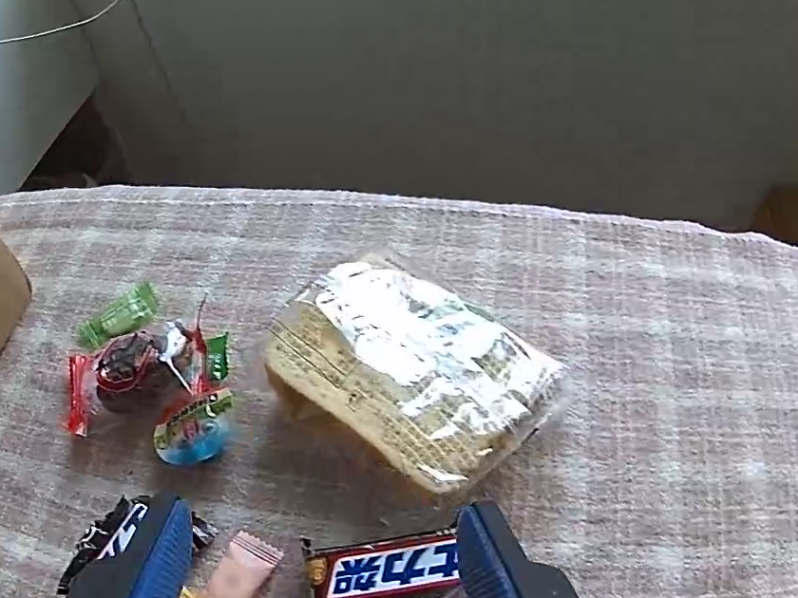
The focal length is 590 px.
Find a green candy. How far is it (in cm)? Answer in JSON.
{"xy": [119, 315], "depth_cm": 30.8}
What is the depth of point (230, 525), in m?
0.243
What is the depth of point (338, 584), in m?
0.204
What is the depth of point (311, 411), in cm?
24.0
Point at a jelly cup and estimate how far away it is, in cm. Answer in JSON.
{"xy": [196, 431], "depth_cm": 24.6}
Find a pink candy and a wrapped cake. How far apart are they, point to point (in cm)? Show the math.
Pink candy: pixel (244, 569), depth ≈ 22.8 cm
Wrapped cake: pixel (409, 380), depth ≈ 22.0 cm
Difference across the image ≈ 10.1 cm
Depth difference = 22.8 − 22.0 = 0.8 cm
Straight-line distance = √(difference across the image² + depth difference²) = √(10.1² + 0.8²) = 10.1 cm
